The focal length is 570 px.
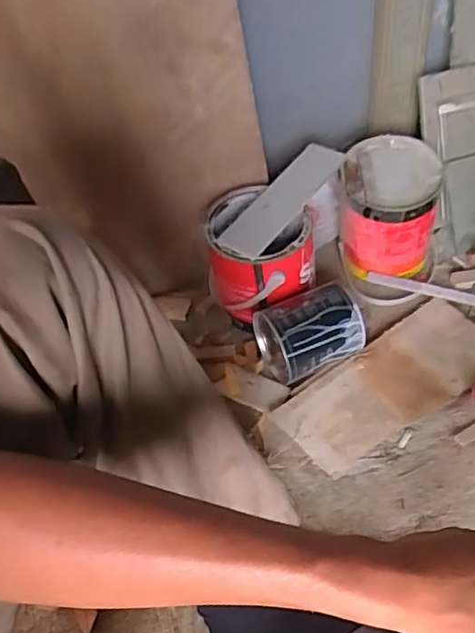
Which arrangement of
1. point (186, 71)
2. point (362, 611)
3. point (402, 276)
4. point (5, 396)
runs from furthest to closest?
1. point (402, 276)
2. point (186, 71)
3. point (5, 396)
4. point (362, 611)

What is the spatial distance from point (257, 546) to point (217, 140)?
69.3cm

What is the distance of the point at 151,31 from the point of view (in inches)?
30.60

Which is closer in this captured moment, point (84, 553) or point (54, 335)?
point (84, 553)

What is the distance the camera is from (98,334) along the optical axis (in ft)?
1.237

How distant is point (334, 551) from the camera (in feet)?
0.920

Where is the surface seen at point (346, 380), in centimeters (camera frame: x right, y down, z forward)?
(15.9, 9.6, 80.6)

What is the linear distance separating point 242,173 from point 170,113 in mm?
126

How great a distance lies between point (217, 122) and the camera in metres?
0.863

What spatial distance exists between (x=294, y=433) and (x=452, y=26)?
649mm

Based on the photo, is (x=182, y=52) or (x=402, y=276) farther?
(x=402, y=276)

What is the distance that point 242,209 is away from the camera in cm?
86.8

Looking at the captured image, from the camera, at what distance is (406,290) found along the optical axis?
915mm

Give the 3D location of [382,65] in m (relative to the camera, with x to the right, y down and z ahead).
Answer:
(0.234, -0.372, 0.964)

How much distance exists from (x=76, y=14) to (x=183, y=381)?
51.1 cm

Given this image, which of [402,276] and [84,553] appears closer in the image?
[84,553]

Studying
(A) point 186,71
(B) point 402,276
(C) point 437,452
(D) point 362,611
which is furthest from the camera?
(B) point 402,276

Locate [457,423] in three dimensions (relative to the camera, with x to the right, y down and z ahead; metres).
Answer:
(0.310, 0.149, 0.752)

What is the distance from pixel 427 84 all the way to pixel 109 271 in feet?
2.317

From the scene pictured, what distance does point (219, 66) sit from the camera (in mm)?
829

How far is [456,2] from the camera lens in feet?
2.959

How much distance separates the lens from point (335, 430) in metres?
0.755

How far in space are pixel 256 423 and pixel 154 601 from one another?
20.70 inches
